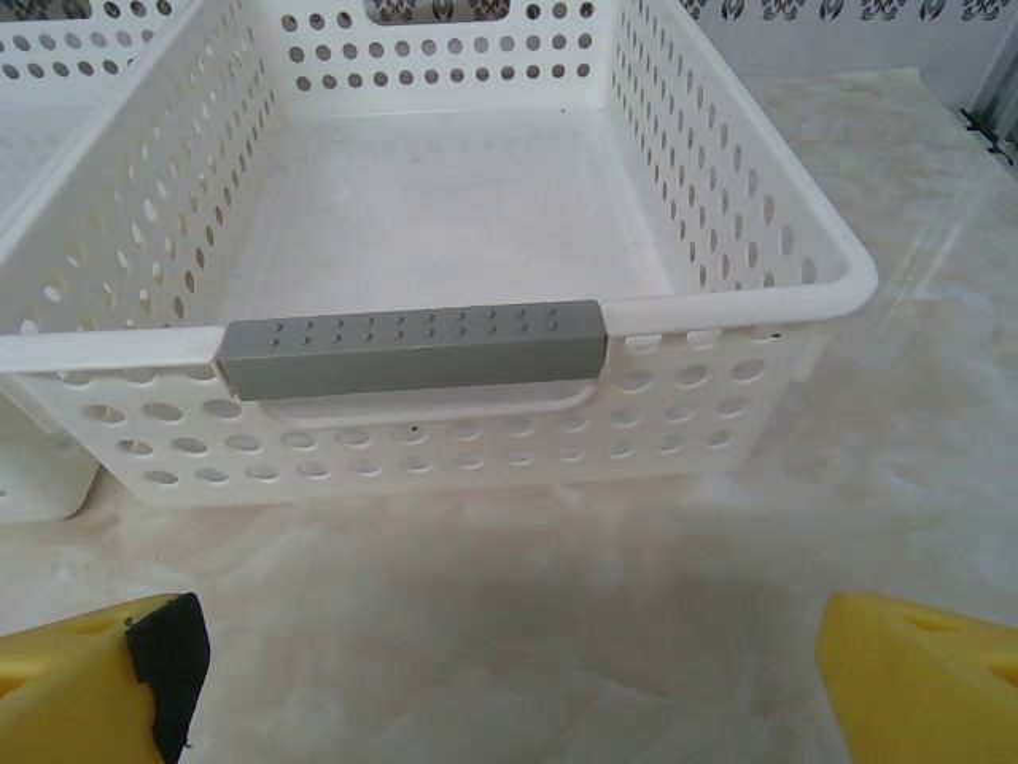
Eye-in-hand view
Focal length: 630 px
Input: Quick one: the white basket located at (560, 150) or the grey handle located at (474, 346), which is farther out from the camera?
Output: the white basket
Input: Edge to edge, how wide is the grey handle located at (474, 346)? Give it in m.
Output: 0.016 meters
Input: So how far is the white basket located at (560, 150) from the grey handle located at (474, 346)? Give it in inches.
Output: 9.6 inches
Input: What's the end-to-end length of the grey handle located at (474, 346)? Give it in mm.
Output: 79 millimeters
